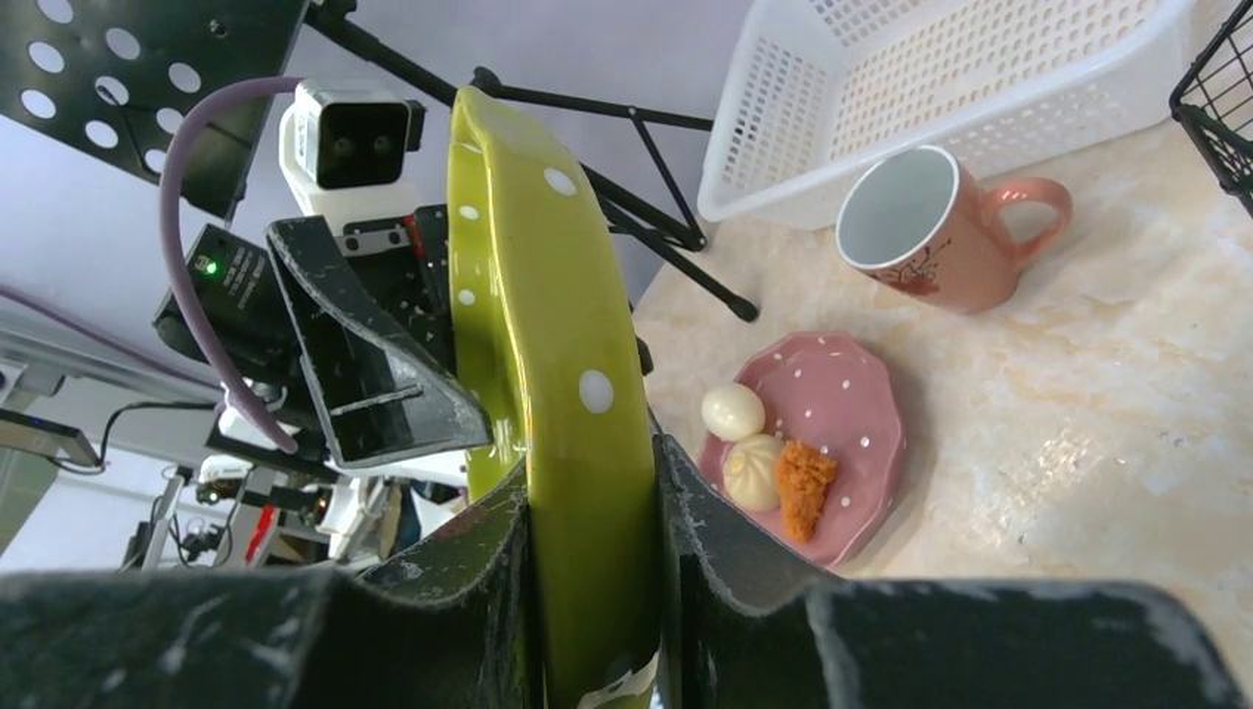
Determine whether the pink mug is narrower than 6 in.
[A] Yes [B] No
[A]
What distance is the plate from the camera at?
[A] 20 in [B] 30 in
[A]
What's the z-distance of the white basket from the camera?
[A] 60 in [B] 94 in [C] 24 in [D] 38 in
[C]
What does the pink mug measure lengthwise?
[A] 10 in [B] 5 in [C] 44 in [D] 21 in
[B]
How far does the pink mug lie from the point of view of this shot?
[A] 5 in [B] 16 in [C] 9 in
[B]
